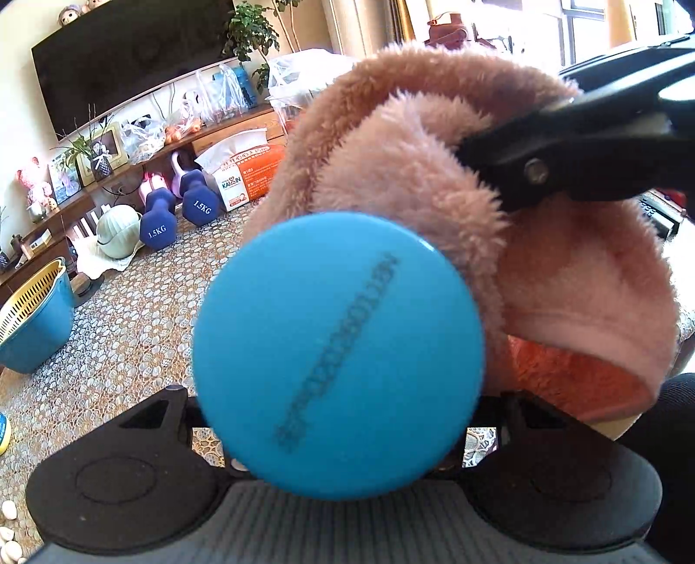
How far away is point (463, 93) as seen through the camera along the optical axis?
52 millimetres

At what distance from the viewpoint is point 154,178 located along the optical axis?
4.676 ft

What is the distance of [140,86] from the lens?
126.2 cm

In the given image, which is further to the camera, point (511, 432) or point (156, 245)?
point (156, 245)

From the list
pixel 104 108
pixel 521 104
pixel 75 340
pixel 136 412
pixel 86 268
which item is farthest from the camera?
pixel 104 108

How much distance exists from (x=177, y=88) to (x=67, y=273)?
5.343 ft

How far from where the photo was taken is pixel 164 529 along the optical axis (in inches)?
1.37

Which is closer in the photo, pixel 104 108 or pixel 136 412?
pixel 136 412

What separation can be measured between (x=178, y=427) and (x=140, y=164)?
170.5cm

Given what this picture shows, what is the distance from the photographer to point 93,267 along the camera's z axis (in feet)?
1.318

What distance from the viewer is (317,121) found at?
58 mm

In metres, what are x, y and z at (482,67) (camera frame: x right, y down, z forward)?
(0.028, -0.045, 0.050)

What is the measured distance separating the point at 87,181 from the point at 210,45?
104.0 cm

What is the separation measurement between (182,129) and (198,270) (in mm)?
1468

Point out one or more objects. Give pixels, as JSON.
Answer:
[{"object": "blue-capped bottle", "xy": [338, 354]}]

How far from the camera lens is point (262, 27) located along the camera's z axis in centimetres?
123.1

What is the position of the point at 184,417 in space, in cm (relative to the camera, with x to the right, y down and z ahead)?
(-4.5, 3.6, 7.9)

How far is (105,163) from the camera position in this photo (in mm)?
1320
